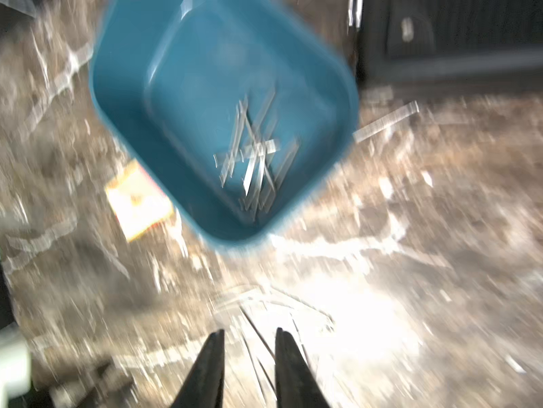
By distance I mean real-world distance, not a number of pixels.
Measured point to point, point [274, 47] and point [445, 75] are 5.5 inches apart.
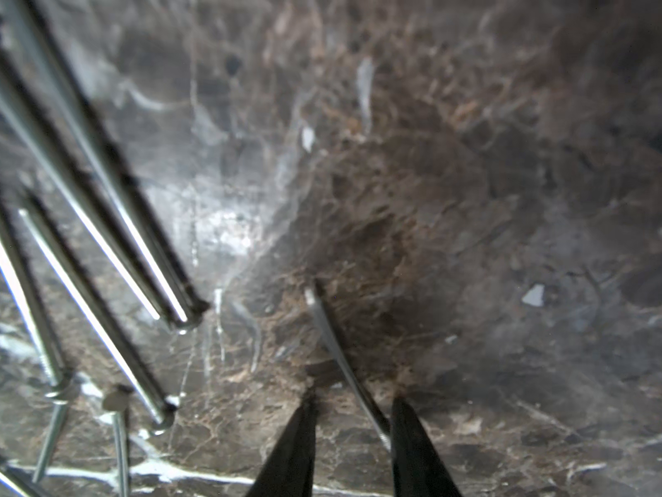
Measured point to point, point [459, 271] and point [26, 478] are 7.6 inches apart.
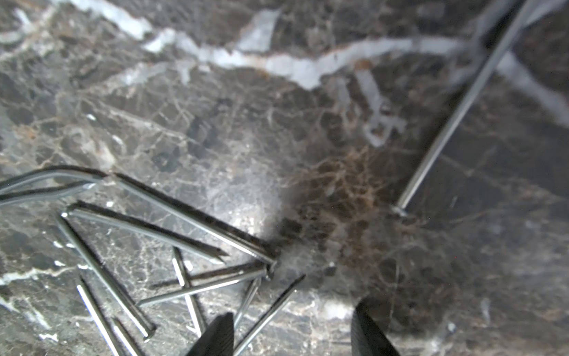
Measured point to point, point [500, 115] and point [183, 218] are 4.2 inches apart.
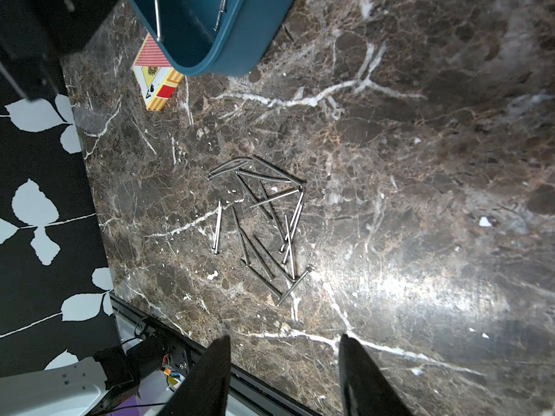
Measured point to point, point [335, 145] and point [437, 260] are 4.6 inches apart.
